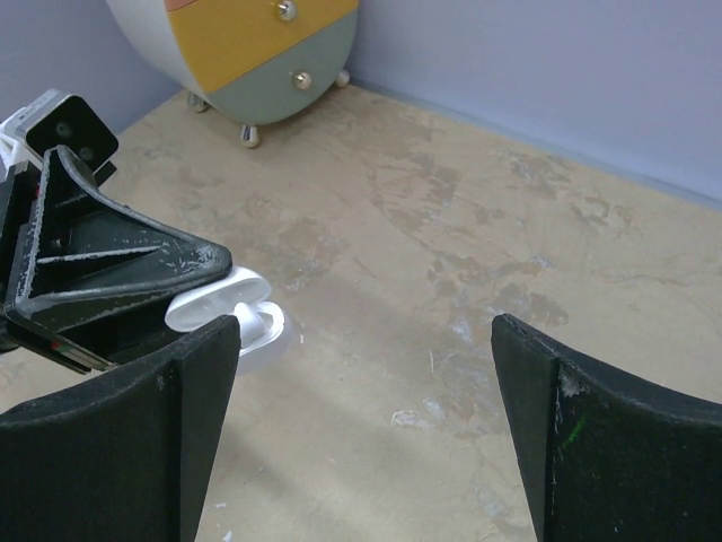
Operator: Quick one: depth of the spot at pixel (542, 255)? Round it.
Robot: 0.41 m.
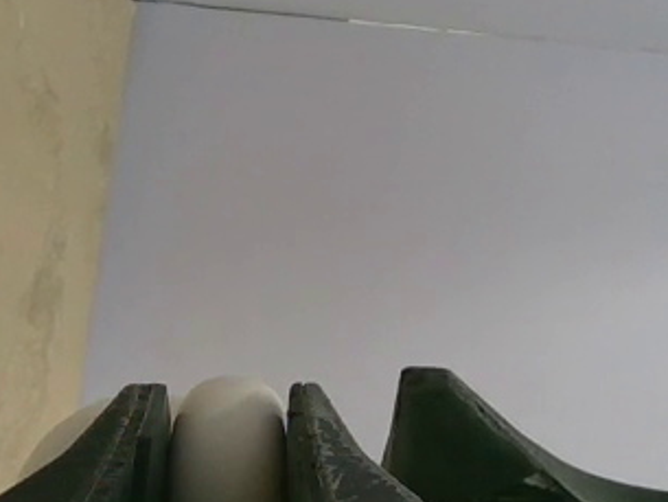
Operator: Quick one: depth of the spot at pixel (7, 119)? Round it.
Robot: 0.50 m.
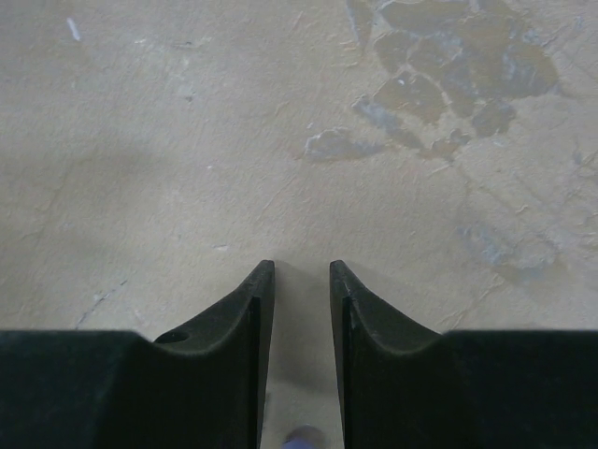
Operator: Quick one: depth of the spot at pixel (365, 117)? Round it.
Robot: 0.16 m.
